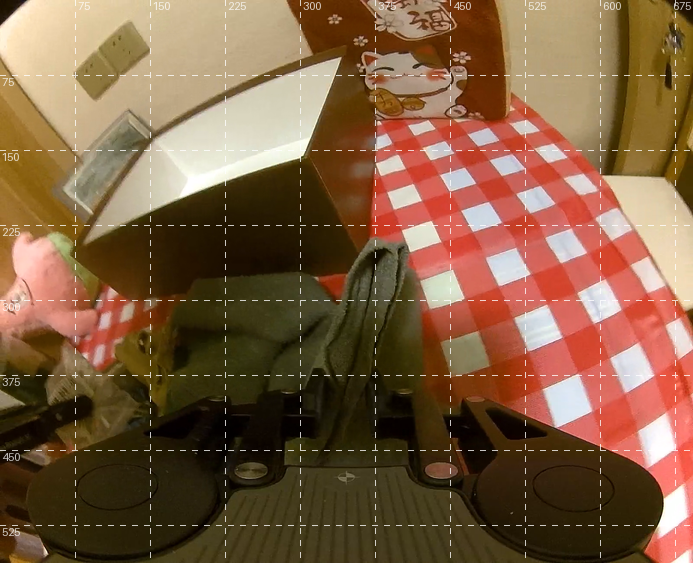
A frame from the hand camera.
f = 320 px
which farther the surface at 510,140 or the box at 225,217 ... the surface at 510,140
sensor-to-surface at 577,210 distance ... 218mm
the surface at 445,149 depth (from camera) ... 309mm
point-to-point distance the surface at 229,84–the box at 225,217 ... 445mm
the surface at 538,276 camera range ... 208mm
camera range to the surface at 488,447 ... 65mm
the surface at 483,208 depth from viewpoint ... 255mm
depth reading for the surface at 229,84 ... 475mm
